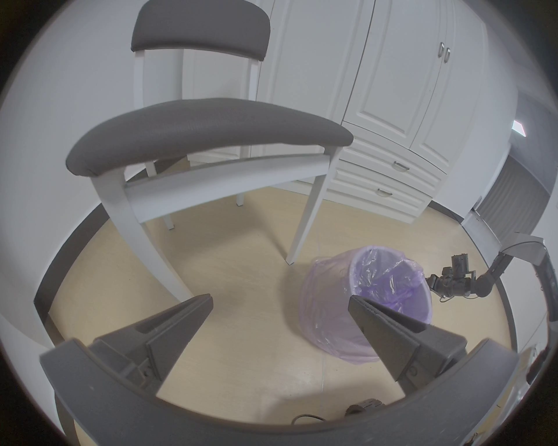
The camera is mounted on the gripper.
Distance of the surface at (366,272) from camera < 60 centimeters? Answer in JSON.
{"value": true}

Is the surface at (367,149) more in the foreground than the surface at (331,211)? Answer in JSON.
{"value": true}

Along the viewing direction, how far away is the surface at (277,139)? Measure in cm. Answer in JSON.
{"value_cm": 14.1}

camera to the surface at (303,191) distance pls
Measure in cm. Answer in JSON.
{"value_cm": 87.5}

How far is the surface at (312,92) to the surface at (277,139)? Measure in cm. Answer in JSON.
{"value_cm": 61.7}

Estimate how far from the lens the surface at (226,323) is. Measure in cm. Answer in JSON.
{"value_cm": 35.2}

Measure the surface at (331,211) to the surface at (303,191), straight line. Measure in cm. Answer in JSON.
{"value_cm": 20.2}

